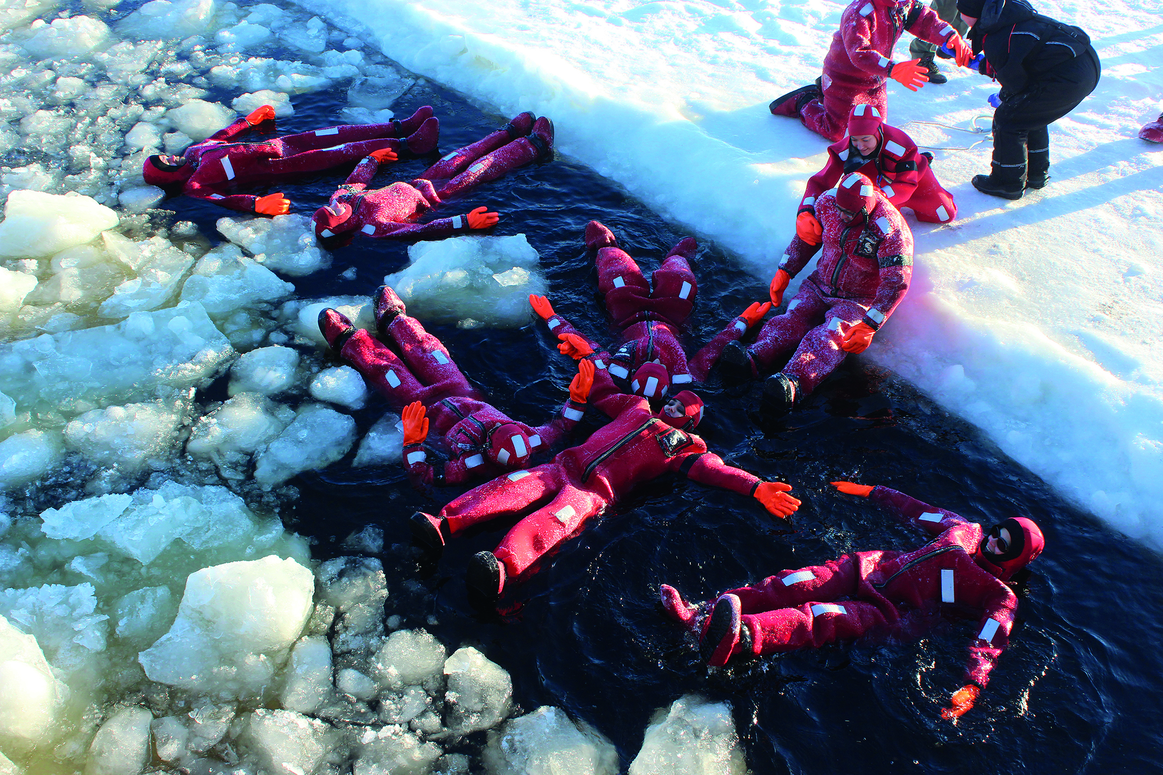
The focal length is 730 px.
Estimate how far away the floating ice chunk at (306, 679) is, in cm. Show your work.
Edges: (318, 636), (301, 713)
True span ≈ 39.5 cm
Apparent span = √((318 − 301)² + (713 − 636)²) = 79 px
Depth = focal length × true span ÷ apparent span = 730 × 39.5 ÷ 79 = 365.0 cm
